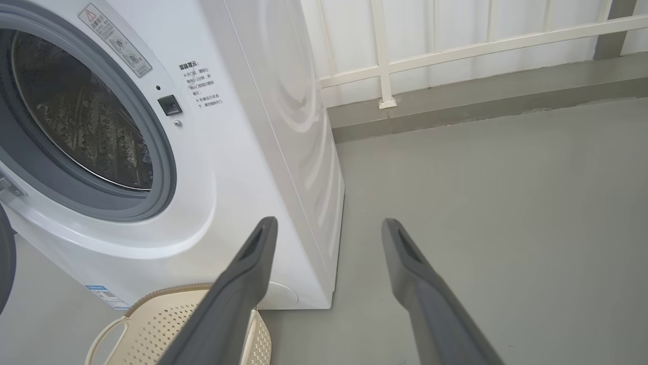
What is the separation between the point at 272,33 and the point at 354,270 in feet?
1.559

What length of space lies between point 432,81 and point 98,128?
1.111 m

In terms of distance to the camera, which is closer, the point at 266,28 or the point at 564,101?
the point at 266,28

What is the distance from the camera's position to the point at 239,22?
28.4cm

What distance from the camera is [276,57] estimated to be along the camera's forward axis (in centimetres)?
38.2

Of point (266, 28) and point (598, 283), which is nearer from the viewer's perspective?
point (266, 28)

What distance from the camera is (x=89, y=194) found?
447 mm

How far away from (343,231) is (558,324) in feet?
1.419

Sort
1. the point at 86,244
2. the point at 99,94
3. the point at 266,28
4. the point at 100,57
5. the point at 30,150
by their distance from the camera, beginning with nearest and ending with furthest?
1. the point at 100,57
2. the point at 266,28
3. the point at 30,150
4. the point at 86,244
5. the point at 99,94

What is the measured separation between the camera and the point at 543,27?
0.872 metres

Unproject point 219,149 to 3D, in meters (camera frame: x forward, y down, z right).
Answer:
(0.308, -0.039, -0.123)

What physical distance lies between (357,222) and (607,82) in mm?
986

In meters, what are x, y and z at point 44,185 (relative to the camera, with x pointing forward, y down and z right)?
(0.411, 0.005, -0.463)

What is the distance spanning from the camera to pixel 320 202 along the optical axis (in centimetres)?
52.0

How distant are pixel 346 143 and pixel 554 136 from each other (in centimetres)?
66.9

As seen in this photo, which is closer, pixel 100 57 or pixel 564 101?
pixel 100 57

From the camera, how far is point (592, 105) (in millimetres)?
849

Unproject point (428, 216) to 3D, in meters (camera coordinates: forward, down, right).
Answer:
(0.650, 0.084, 0.259)

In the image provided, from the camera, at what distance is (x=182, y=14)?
0.752 ft

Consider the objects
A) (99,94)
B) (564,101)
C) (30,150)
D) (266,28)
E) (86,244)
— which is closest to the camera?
(266,28)

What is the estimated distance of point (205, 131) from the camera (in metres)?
0.297

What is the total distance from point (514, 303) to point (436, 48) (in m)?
0.850

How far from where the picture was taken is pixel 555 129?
31.42 inches
